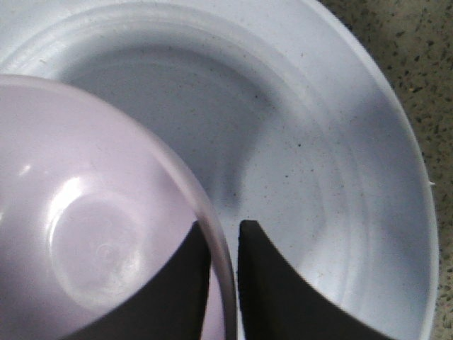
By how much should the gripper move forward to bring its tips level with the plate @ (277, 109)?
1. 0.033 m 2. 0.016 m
1.
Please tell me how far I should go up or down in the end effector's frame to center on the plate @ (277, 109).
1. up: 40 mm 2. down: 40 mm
1.
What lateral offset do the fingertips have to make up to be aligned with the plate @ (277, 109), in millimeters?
right: 20 mm
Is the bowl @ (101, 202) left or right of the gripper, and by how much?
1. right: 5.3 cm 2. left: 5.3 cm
2.
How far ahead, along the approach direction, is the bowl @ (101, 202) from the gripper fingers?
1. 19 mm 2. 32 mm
2.
